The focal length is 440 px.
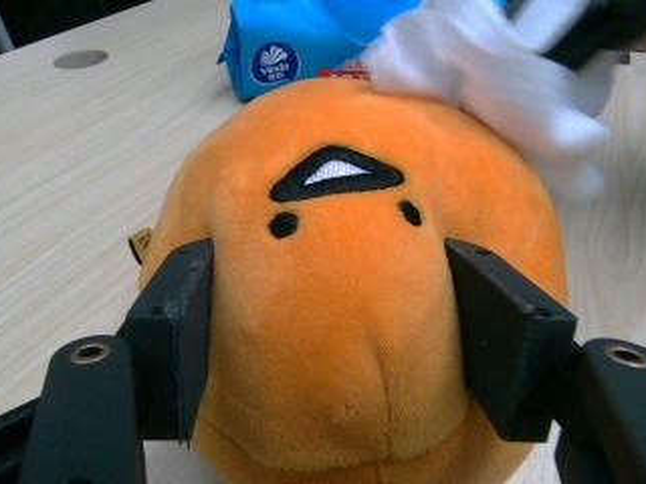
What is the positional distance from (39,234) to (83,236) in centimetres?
2.5

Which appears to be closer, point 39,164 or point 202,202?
point 202,202

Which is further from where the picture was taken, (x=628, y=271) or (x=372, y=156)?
(x=628, y=271)

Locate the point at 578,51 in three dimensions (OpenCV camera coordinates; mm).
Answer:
(78, -58, 139)

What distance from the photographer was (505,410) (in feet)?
0.24

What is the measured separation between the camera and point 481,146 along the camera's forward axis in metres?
0.10

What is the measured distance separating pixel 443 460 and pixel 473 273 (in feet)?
0.11

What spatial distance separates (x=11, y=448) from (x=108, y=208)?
198mm

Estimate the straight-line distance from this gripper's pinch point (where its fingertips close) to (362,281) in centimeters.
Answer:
3.5

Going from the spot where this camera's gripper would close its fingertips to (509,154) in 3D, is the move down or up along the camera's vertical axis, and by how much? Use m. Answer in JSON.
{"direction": "up", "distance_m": 0.029}

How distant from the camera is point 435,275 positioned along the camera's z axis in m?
0.09

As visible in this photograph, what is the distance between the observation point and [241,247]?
3.30 inches

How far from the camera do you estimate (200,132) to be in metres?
0.30

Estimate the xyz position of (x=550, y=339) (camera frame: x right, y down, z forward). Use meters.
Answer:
(0.035, 0.015, 0.070)

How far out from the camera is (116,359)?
60 mm

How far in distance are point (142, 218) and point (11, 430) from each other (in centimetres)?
18.3

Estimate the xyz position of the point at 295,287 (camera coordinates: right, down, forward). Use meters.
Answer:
(-0.005, 0.008, 0.079)

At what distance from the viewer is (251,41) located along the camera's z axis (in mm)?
298

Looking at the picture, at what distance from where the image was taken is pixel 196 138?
293 mm

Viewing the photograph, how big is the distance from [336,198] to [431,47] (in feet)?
0.20

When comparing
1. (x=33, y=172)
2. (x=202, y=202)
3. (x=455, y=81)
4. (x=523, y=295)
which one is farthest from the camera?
(x=33, y=172)

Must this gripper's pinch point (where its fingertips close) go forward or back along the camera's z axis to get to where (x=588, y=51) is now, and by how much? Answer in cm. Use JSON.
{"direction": "forward", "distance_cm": 2.6}

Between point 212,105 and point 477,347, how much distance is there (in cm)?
29.8

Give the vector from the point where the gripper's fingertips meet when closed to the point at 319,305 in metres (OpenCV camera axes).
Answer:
(-0.001, 0.004, -0.035)

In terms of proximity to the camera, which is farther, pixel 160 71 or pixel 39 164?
pixel 160 71

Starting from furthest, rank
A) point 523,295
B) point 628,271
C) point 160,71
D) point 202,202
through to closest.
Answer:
1. point 160,71
2. point 628,271
3. point 202,202
4. point 523,295

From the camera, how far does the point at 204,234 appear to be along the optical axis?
93mm
